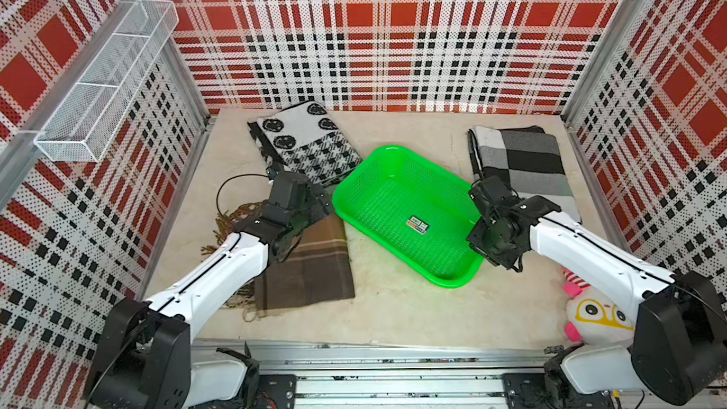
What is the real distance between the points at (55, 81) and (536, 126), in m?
1.187
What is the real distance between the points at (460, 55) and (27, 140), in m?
0.993
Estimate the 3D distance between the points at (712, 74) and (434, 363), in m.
0.803
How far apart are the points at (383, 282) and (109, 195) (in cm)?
63.4
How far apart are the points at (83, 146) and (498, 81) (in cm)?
106.0
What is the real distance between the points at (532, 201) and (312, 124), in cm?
70.2
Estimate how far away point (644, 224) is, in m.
0.947
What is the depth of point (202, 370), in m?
0.535
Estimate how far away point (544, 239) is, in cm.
57.2
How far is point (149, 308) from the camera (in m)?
0.443
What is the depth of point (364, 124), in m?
1.227
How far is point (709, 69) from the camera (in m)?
0.767
